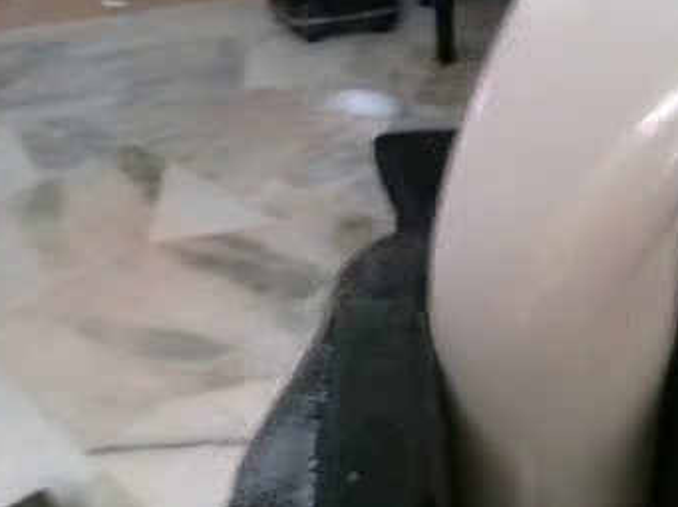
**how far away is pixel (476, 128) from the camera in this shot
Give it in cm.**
approx. 6.1 centimeters

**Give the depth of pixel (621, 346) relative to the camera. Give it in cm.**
approx. 5.9 centimeters

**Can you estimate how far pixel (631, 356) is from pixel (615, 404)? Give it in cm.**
approx. 0.4 centimeters

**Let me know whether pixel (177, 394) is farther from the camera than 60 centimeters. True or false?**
true

